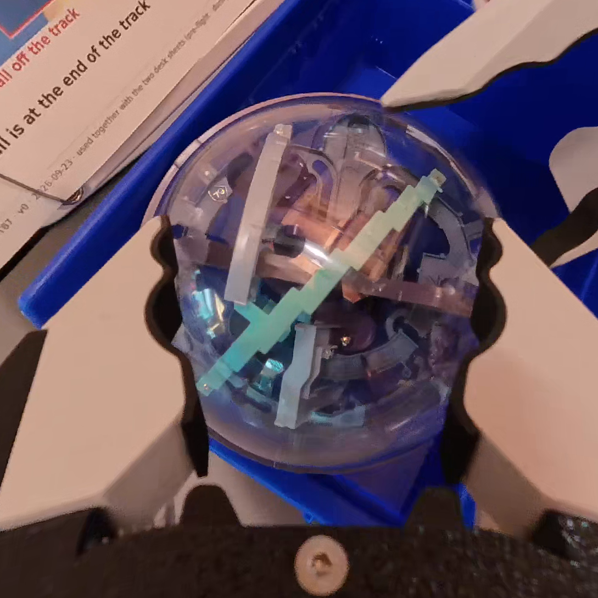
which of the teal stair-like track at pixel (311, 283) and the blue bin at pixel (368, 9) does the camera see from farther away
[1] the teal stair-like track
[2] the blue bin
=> [2] the blue bin
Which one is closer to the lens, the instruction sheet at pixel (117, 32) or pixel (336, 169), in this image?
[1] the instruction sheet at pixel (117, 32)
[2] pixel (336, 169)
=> [2] pixel (336, 169)
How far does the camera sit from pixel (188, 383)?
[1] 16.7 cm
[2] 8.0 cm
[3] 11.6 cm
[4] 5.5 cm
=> [2] 8.0 cm
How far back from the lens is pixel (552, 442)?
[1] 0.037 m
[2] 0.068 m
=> [2] 0.068 m
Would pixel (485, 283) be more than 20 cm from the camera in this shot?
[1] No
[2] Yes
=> [1] No
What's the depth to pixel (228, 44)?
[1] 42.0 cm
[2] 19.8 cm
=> [2] 19.8 cm
